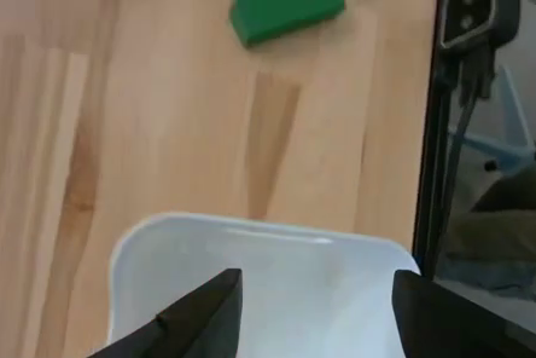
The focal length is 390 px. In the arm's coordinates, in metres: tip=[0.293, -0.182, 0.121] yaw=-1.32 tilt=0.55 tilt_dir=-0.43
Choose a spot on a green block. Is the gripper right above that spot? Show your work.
Green block: at (263, 18)
Where the gripper would land: (225, 268)
Error right in the picture: about 0.019 m
Error up in the picture: about 0.150 m
Picture right, in the arm's axes = (cos(yaw), sin(yaw)) = (cos(-1.32), sin(-1.32)) = (0.248, -0.969)
Picture up, in the arm's axes = (-sin(yaw), cos(yaw)) = (0.969, 0.248)
Move = error right * picture right + error up * picture up = 0.019 * (0.248, -0.969) + 0.150 * (0.969, 0.248) = (0.150, 0.019) m
Target = tip + move = (0.293, -0.182) + (0.150, 0.019) = (0.443, -0.163) m
Distance to move = sqrt(0.150^2 + 0.019^2) = 0.151 m
Lined up (within 0.02 m)? 0.151 >= 0.02, so no
